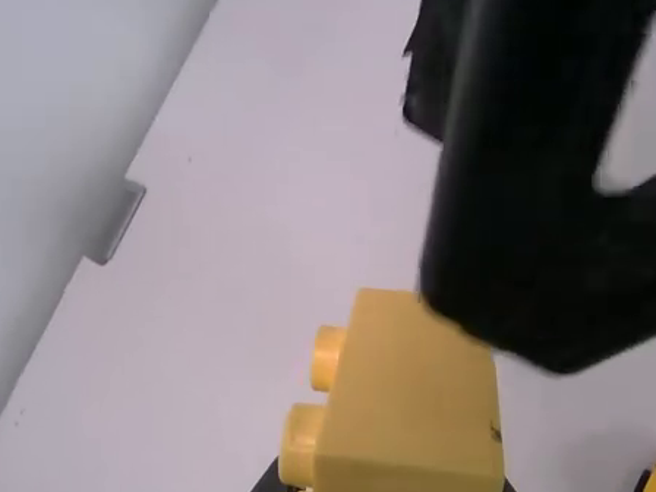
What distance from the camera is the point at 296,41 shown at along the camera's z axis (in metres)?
0.407

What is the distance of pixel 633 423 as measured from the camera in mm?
231

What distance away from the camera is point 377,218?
0.327m

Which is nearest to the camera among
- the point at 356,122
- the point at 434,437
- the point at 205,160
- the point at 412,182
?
the point at 434,437

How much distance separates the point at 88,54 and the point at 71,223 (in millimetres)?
125

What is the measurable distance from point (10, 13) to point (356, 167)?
244mm

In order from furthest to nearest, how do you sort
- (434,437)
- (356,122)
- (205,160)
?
(205,160) → (356,122) → (434,437)

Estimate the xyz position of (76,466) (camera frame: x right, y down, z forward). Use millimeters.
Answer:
(-163, 144, 374)

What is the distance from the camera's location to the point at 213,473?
0.322 m

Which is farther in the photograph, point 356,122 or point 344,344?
point 356,122

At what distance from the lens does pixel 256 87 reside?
411mm

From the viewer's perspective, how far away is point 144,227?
419 millimetres

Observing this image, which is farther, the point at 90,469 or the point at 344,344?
the point at 90,469

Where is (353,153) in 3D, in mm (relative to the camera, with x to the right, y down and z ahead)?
(16, -56, 350)

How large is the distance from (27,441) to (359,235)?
0.280m

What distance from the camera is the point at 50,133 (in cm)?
42.2

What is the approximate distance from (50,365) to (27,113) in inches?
6.97

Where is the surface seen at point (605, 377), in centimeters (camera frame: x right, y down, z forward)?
(12.3, 5.8, 24.2)

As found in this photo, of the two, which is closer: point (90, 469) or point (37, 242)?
point (90, 469)

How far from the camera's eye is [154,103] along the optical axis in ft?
1.565

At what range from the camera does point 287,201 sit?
14.28 inches

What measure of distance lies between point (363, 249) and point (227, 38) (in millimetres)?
221

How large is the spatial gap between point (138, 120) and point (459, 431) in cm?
45.3
